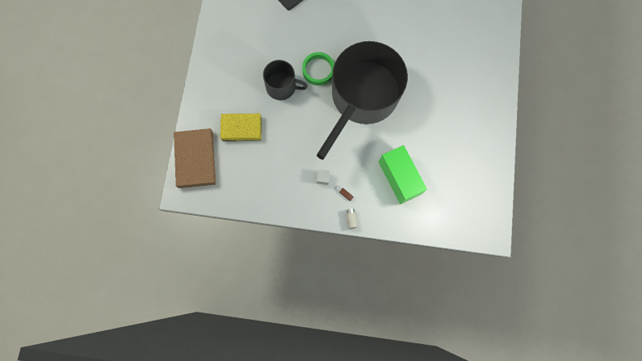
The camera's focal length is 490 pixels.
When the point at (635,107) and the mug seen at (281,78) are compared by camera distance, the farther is the point at (635,107).
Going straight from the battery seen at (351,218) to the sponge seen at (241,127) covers 0.39m.
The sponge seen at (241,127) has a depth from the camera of 1.36m.
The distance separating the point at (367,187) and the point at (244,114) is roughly 0.40m.
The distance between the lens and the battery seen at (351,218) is 1.31m.
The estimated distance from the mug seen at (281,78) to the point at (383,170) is 0.40m.
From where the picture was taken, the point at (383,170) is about 1.35m away.
